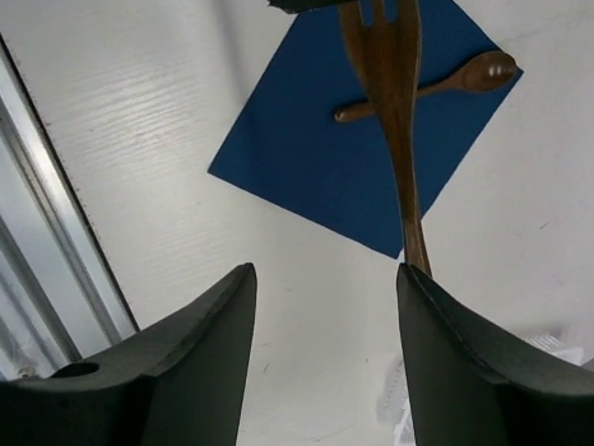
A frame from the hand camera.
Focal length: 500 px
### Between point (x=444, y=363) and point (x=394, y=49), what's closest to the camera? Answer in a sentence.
Looking at point (x=444, y=363) and point (x=394, y=49), what sits nearer the lens is point (x=444, y=363).

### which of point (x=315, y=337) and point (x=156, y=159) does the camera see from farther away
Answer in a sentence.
Measured from the camera, the farther of point (x=315, y=337) and point (x=156, y=159) is point (x=315, y=337).

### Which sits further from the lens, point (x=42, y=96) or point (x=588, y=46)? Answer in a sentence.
Seen from the camera, of point (x=588, y=46) and point (x=42, y=96) the further one is point (x=588, y=46).

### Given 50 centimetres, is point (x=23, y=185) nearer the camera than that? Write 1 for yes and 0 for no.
1

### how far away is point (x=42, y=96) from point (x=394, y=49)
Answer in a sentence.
The estimated distance from point (x=42, y=96) to point (x=394, y=49) is 22.9 centimetres.

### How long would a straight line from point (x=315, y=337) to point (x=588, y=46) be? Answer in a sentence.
The vector from point (x=315, y=337) to point (x=588, y=46) has a length of 37.0 centimetres.

